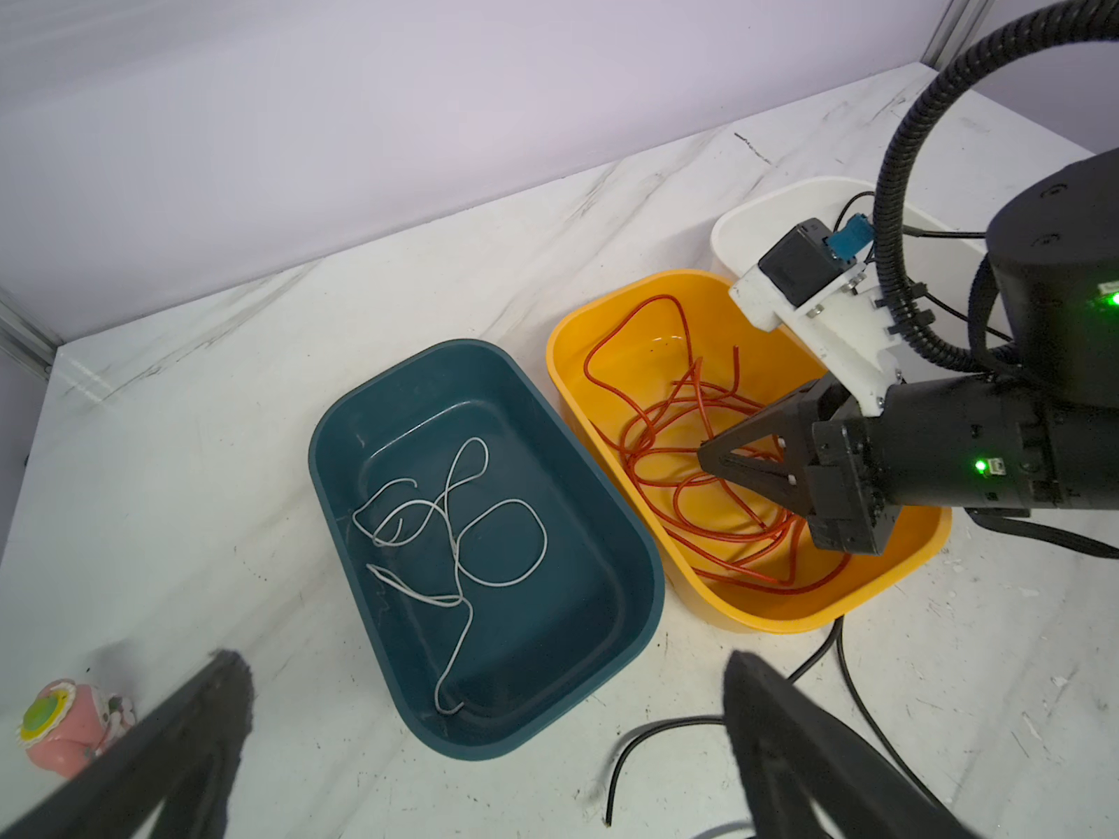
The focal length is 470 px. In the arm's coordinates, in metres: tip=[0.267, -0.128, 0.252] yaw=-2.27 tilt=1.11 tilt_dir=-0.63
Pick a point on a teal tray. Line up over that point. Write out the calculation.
Teal tray: at (558, 654)
Going straight down, the gripper lands at: (542, 755)
Offset right in the picture ≈ 0.013 m
Offset up in the picture ≈ 0.049 m
Picture right, in the arm's axes = (cos(yaw), sin(yaw)) = (cos(-2.27), sin(-2.27)) = (-0.644, -0.765)
Picture up, in the arm's axes = (-sin(yaw), cos(yaw)) = (0.765, -0.644)
Move = offset right · picture right + offset up · picture up = 0.013 · (-0.644, -0.765) + 0.049 · (0.765, -0.644) = (0.029, -0.042) m
Goal = tip + move = (0.267, -0.128) + (0.029, -0.042) = (0.296, -0.170) m
Distance to move = √(0.029² + (-0.042)²) = 0.051 m
Lined up before the move (within 0.02 m)? 0.051 ≥ 0.02, so no
